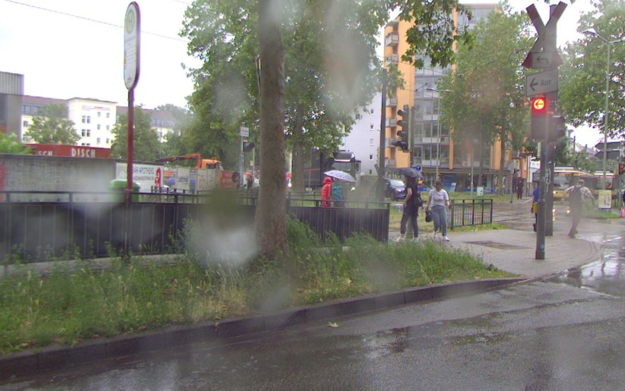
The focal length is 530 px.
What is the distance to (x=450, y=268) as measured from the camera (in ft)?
27.0

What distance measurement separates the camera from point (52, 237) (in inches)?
271

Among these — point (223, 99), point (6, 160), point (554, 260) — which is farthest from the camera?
point (223, 99)

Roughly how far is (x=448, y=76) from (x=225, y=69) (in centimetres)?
2963

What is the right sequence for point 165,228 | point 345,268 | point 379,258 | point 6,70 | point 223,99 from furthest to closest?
point 223,99 > point 6,70 > point 379,258 > point 345,268 > point 165,228

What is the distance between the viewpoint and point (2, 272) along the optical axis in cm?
538

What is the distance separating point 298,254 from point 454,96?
51.2 m

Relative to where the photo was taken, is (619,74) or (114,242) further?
(619,74)

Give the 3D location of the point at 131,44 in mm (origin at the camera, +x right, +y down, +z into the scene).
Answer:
(-2439, -1969, 7235)

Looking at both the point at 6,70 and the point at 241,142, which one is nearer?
the point at 241,142

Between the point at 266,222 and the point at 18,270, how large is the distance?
2.82 m

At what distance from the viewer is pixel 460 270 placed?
26.9ft

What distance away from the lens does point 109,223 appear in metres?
7.35

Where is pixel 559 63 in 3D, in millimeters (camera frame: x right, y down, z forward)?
(4873, -2510, 10143)

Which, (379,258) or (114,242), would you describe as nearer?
(114,242)

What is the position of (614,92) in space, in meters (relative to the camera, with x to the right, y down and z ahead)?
(22.05, -7.17, 37.33)

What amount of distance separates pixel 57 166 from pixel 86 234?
12109 millimetres

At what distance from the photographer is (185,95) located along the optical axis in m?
27.6

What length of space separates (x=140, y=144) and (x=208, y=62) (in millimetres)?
36615

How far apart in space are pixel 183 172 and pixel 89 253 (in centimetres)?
2357

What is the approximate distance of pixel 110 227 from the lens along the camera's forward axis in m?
7.33

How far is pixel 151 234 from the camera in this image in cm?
770

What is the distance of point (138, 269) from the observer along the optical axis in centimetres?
693
